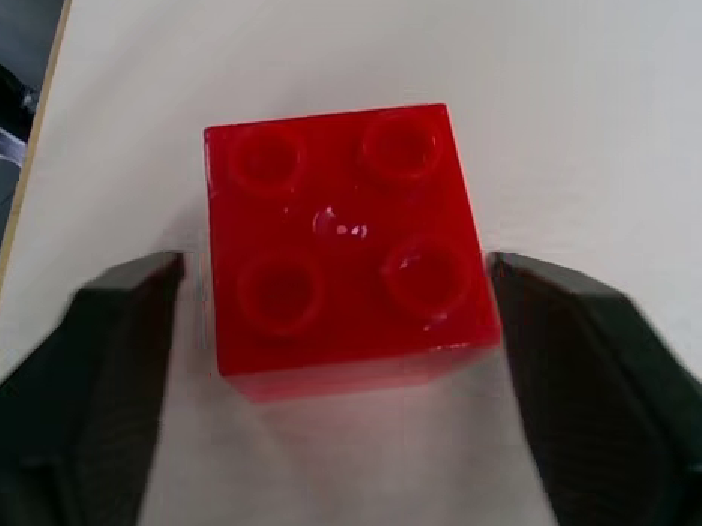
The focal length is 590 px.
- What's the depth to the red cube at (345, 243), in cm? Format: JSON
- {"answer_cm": 7.6}
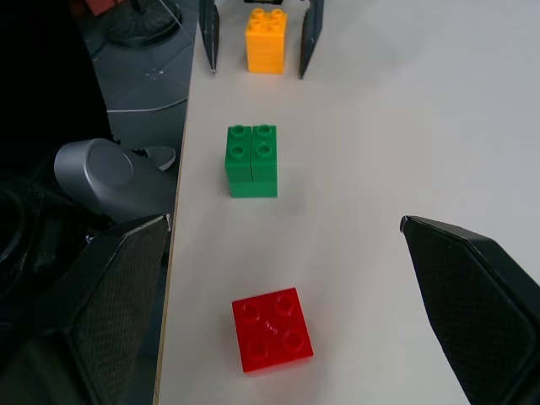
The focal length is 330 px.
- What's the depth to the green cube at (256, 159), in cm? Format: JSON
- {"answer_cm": 19.3}
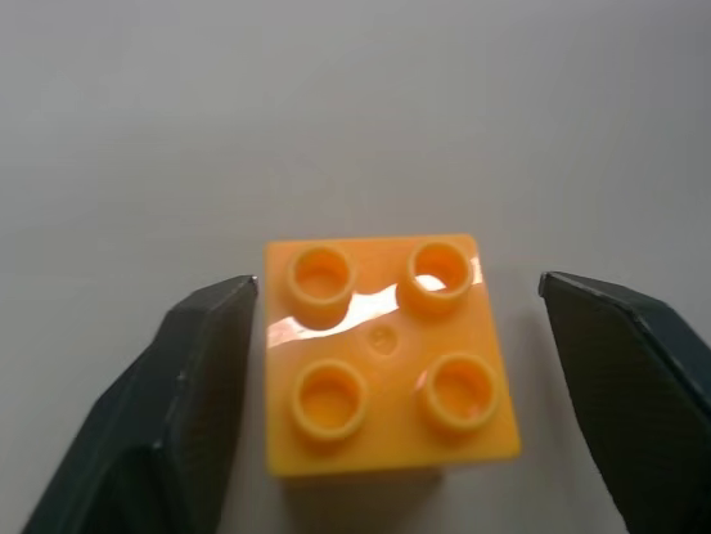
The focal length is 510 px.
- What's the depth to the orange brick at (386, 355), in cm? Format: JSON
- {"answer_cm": 7.8}
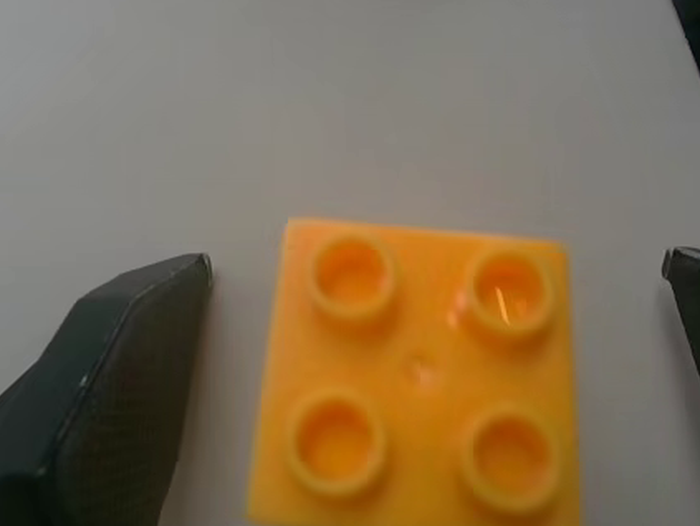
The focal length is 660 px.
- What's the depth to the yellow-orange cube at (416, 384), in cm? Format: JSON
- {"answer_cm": 7.1}
